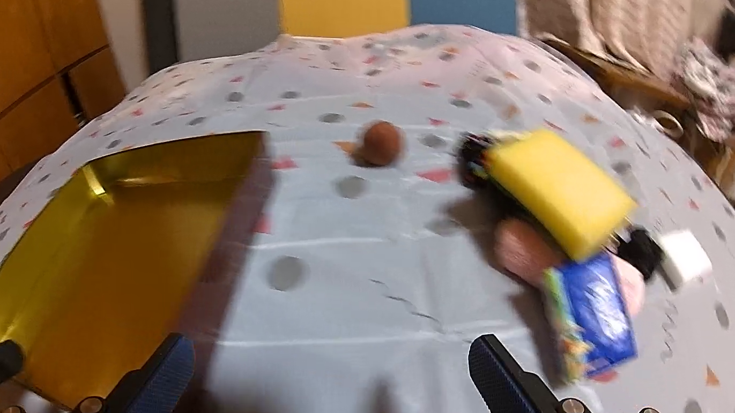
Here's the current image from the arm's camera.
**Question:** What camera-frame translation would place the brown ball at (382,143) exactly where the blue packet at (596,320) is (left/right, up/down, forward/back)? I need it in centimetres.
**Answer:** 11.1 to the right; 14.3 down; 16.5 back

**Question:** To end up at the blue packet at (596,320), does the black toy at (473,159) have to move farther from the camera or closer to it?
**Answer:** closer

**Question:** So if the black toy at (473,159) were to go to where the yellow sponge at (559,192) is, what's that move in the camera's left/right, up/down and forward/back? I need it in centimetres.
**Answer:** 1.2 to the right; 4.7 down; 11.8 back

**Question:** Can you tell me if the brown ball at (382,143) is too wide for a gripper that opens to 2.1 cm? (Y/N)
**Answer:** Y

